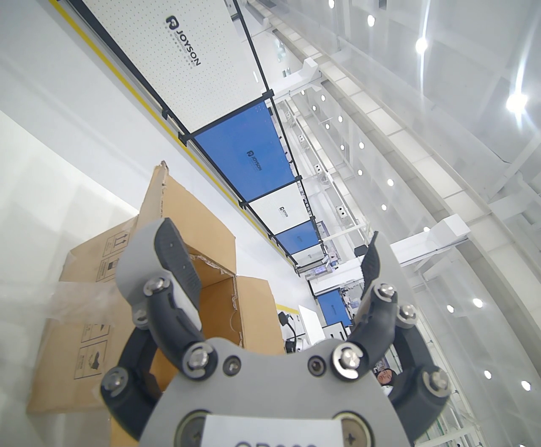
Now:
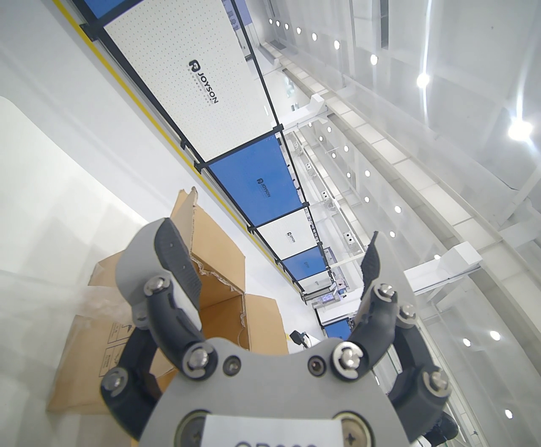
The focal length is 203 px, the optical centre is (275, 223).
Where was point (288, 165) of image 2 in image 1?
[280, 137]
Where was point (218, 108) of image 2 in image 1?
[201, 71]
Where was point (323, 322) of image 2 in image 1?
[315, 293]
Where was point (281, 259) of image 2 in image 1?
[274, 234]
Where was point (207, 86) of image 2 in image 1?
[187, 46]
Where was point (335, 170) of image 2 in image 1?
[329, 142]
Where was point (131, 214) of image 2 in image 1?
[105, 195]
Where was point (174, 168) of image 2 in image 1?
[157, 141]
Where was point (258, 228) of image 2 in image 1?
[250, 203]
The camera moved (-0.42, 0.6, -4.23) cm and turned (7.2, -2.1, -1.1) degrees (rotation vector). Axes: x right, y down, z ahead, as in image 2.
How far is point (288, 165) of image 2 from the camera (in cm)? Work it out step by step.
In image 1: (280, 137)
Lens distortion: small
Corrected for the turn = (280, 137) rotated by (-7.2, 2.1, 1.1) degrees = (288, 166)
Parallax in y = 166 - 165 = 1 px, too small to triangulate
Depth ~ 279.0 cm
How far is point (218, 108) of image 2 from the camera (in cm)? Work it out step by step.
In image 1: (201, 71)
Lens distortion: too large to triangulate
Depth ~ 207.5 cm
